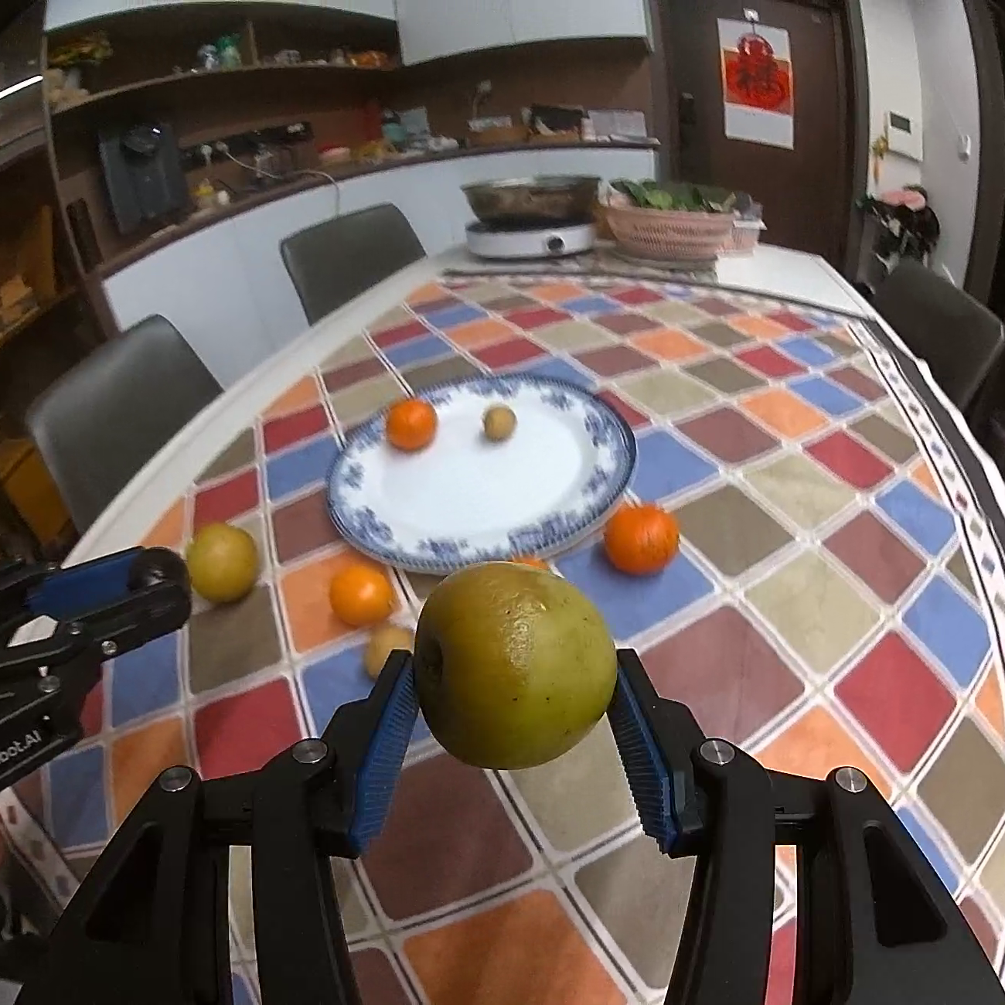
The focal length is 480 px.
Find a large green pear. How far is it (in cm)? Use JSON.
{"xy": [517, 666], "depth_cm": 8.7}
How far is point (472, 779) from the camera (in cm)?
18.9
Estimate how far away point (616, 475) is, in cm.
29.7
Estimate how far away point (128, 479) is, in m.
0.652
